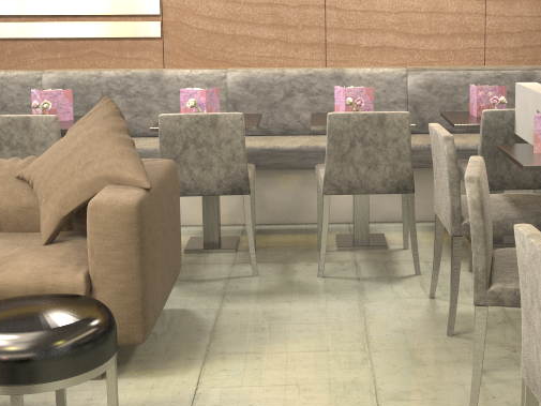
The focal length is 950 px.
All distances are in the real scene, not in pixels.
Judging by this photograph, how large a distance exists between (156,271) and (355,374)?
776 millimetres

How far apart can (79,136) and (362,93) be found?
1.75 meters

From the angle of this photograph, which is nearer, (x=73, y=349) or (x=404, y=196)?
(x=73, y=349)

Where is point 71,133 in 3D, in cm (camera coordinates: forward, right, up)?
(354, -72, 26)

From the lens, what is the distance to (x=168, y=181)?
12.1 feet

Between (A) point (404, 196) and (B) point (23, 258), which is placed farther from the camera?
(A) point (404, 196)

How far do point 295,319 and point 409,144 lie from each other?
98cm

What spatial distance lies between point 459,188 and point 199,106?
5.71 ft

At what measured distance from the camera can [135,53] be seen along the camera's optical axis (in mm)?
5684

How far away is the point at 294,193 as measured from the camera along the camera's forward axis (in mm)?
5357

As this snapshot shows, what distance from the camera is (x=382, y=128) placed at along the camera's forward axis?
13.8 feet

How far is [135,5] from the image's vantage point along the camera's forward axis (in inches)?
221

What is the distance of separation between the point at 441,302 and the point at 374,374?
808 millimetres

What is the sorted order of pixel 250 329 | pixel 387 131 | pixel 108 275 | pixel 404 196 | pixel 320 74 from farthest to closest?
pixel 320 74 → pixel 404 196 → pixel 387 131 → pixel 250 329 → pixel 108 275

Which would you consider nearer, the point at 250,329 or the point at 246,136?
the point at 250,329

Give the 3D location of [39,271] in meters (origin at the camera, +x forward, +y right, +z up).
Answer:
(3.24, -0.75, -0.22)

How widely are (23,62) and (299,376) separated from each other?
10.6 ft

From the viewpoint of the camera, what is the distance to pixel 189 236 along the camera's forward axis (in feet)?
17.0

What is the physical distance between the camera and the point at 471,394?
2.79 m

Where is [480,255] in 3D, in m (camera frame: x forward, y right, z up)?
(2.73, 0.61, -0.15)

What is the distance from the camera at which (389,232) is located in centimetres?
513

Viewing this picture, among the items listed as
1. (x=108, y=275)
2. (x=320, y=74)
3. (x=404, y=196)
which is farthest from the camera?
(x=320, y=74)

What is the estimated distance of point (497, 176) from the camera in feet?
14.1
